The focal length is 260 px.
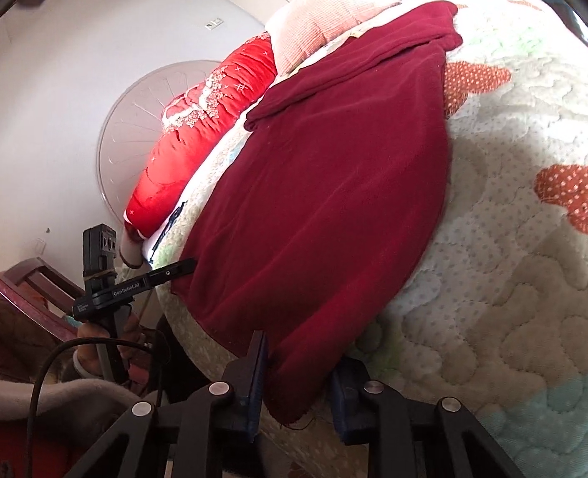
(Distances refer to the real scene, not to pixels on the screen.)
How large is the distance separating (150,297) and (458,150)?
1.218 meters

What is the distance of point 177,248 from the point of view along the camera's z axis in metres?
0.414

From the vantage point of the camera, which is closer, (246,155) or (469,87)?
(469,87)

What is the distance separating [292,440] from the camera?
113 mm

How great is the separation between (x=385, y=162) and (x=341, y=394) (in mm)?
116

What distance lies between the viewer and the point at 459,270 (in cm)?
9.4

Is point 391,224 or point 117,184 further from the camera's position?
point 117,184

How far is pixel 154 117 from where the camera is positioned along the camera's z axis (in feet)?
4.672

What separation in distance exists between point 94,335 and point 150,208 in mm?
600

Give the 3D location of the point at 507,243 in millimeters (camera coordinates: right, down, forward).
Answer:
(89, -2, 81)

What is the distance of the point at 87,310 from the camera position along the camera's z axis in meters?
0.213

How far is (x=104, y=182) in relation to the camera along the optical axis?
1284mm

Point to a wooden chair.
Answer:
(31, 278)

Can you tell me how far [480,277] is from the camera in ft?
0.282

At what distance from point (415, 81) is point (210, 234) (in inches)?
10.39

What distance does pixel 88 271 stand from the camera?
22.9cm

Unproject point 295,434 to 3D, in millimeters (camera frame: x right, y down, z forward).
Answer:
(1, 108, 114)

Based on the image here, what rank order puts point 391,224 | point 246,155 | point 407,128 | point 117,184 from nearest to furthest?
point 391,224
point 407,128
point 246,155
point 117,184

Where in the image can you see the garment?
(328, 186)
